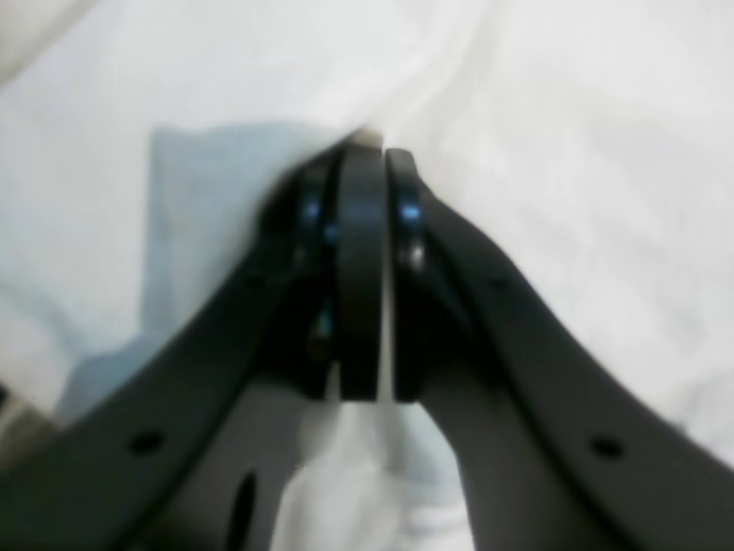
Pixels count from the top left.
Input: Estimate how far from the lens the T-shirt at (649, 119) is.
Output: Roughly 140 mm from the viewpoint.
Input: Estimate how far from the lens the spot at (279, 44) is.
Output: Roughly 122 mm from the viewpoint.
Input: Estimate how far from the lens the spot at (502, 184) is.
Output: Roughly 140 mm from the viewpoint.
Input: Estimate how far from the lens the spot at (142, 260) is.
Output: Roughly 137 mm from the viewpoint.
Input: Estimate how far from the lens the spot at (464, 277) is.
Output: Roughly 86 mm from the viewpoint.
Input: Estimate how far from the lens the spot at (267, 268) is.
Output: Roughly 89 mm from the viewpoint.
